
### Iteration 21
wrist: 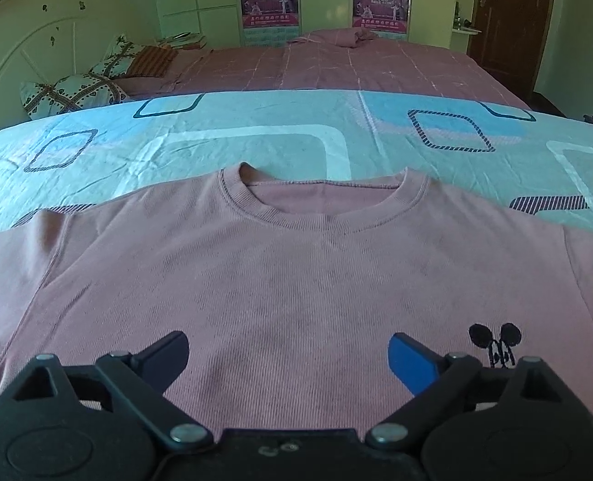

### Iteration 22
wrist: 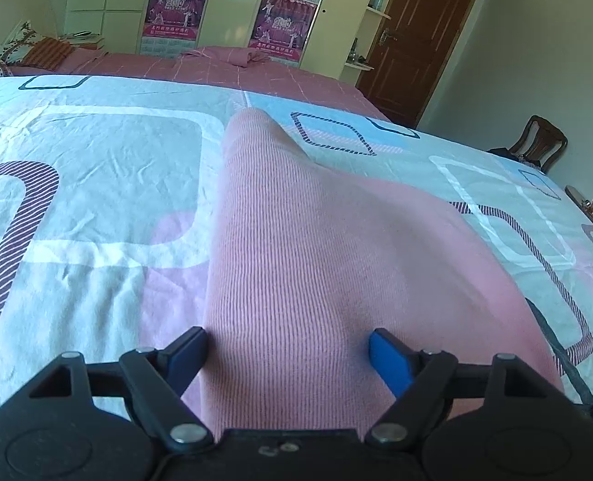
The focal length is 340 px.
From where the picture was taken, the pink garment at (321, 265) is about 6.1 inches away.
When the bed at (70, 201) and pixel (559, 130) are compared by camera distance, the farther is pixel (559, 130).
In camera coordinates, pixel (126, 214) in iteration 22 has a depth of 8.7 inches.
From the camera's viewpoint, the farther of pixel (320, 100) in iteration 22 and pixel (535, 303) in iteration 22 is pixel (320, 100) in iteration 22.
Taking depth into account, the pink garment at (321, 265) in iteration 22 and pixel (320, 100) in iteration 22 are 53.5 inches apart.
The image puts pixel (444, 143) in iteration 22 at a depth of 23.9 inches.
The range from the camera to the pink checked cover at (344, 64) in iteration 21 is 49.9 inches.
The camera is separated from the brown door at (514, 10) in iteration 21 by 79.0 inches.
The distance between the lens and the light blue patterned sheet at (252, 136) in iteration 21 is 15.5 inches.
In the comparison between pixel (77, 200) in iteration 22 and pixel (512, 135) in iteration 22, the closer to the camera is pixel (77, 200) in iteration 22.
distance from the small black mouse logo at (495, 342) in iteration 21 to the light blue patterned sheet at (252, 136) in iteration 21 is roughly 13.2 inches
